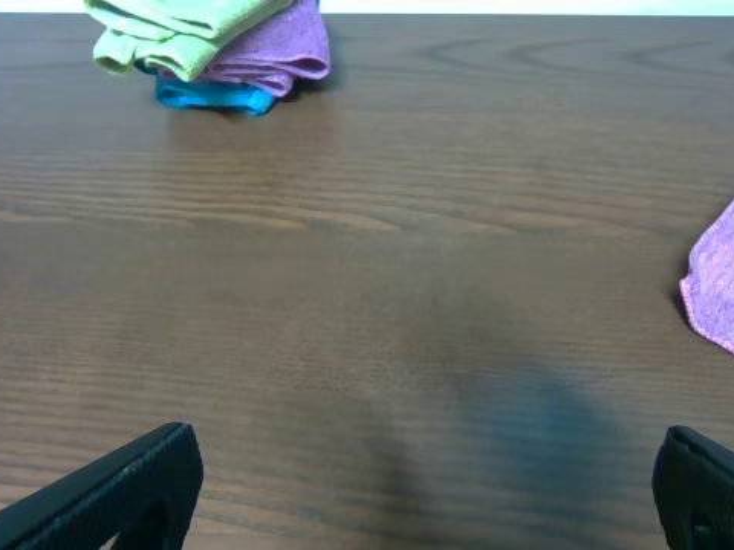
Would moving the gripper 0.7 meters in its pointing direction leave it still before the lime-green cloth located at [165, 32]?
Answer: Nope
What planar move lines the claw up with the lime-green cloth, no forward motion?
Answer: Left: 0.176 meters; up: 0.074 meters
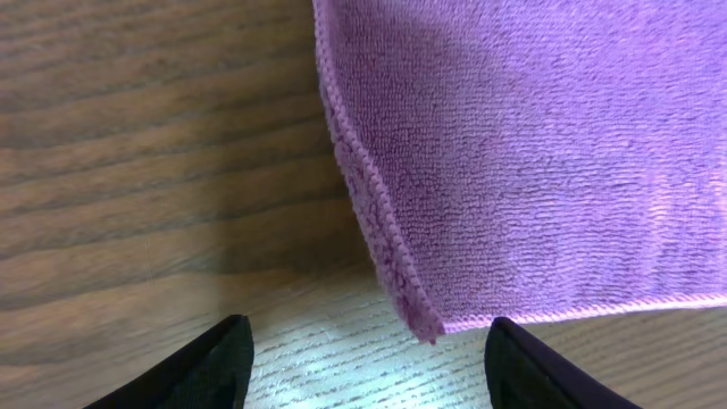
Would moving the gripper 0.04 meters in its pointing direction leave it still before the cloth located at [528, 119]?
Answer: Yep
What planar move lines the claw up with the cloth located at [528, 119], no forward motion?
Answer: Right: 0.055 meters; up: 0.044 meters
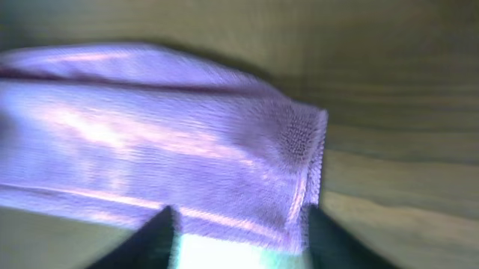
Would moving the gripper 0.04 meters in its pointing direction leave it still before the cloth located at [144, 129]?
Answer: Yep
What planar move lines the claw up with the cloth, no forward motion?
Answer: Left: 0.062 meters; up: 0.007 meters
